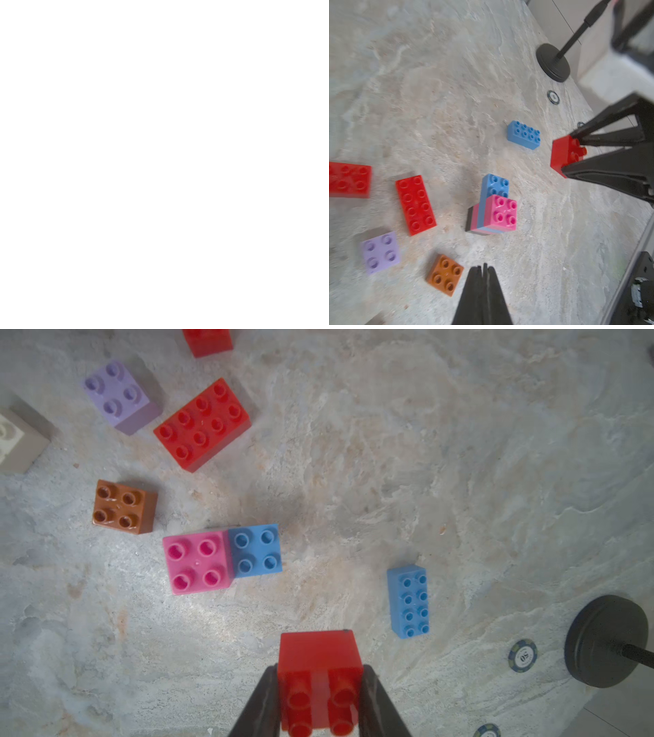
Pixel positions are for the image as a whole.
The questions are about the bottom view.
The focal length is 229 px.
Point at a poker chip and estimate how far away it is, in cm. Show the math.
Location: (523, 654)
Edge pixels: (514, 670), (530, 640)
Apparent size = sqrt((530 - 514)^2 + (670 - 640)^2) = 34 px
True size ≈ 4.1 cm
Depth = focal length * true size / apparent size = 229 * 4.1 / 34 = 27.6 cm
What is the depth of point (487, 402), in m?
0.234
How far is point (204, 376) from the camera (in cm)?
18.7
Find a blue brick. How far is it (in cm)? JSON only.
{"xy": [256, 551], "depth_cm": 15.6}
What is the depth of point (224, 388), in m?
0.170
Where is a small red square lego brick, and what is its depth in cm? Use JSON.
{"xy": [318, 653], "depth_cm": 8.7}
